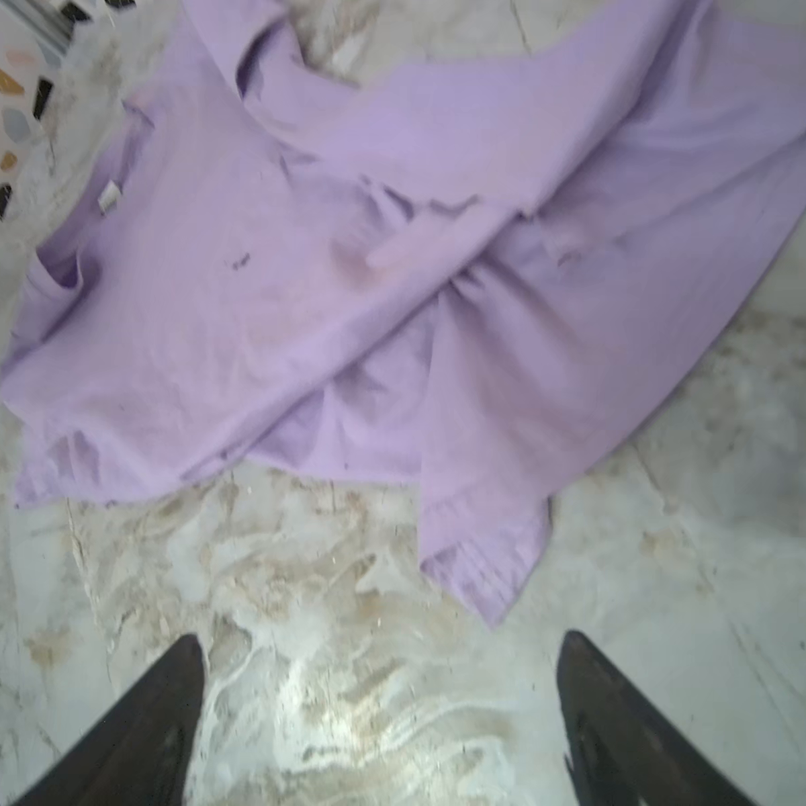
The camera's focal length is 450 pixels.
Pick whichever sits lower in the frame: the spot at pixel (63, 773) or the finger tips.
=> the spot at pixel (63, 773)
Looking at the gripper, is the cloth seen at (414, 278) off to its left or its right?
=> right
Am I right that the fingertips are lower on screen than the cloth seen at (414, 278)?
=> yes
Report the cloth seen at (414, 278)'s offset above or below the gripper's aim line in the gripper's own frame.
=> up by 0.032 metres
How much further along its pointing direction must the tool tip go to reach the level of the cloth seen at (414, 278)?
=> 0.183 metres
